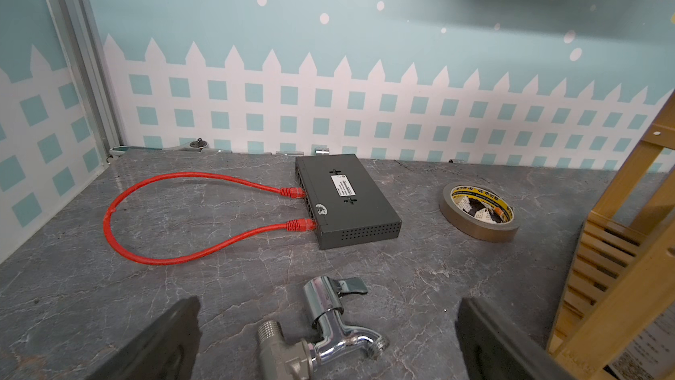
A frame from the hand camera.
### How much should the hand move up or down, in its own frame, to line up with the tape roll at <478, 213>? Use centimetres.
Down 13.2 cm

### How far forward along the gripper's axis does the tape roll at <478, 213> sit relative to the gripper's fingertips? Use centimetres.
23.4 cm

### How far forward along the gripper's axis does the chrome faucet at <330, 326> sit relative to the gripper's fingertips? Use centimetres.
7.1 cm

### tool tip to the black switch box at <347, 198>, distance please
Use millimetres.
247 mm

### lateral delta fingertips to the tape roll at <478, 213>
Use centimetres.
Right 20.8 cm

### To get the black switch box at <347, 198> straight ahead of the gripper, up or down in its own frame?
Down

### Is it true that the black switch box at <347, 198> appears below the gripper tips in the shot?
No

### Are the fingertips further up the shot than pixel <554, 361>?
Yes

